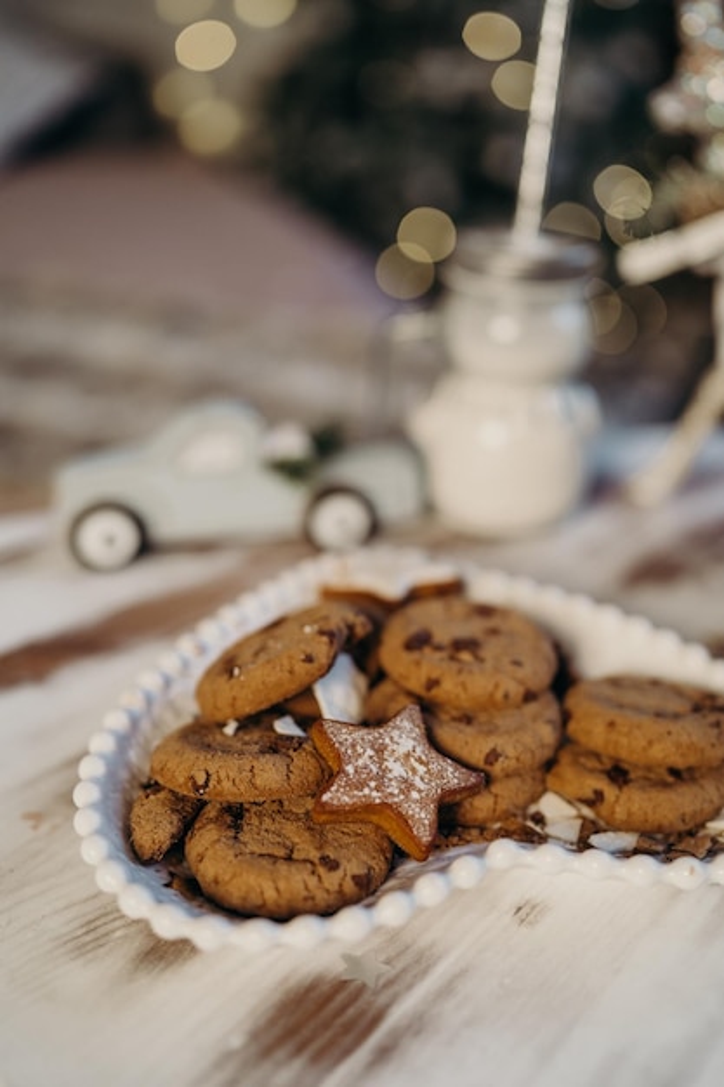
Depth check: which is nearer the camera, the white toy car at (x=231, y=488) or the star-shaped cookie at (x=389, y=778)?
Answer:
It's the star-shaped cookie.
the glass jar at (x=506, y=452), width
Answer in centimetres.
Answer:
I'd estimate 7.2 cm.
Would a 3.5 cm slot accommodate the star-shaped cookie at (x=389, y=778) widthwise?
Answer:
nope
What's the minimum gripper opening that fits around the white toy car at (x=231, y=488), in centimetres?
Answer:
roughly 5.8 cm
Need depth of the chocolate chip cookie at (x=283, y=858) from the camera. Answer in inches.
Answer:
Around 17.7 in.
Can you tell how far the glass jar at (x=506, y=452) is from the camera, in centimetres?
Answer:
It's about 66.5 cm away.
